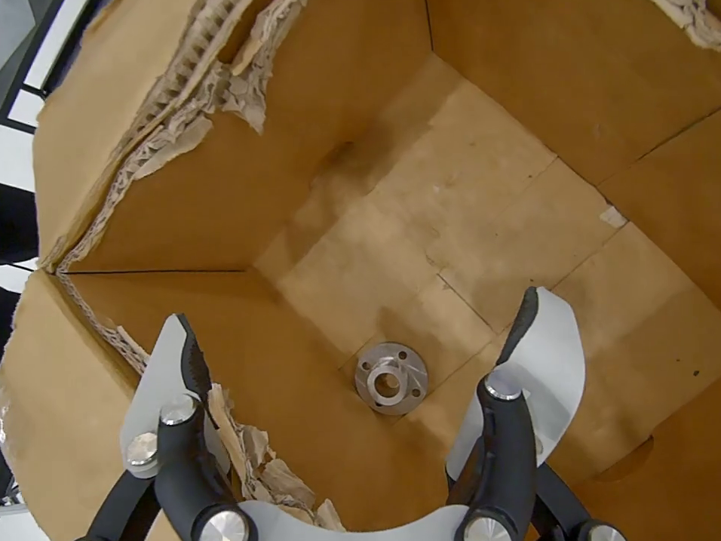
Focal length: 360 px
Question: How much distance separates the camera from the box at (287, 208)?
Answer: It's roughly 28.7 cm from the lens.

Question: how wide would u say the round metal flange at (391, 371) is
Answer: Something like 5.7 cm.

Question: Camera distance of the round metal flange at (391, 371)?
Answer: The depth is 27.6 cm.

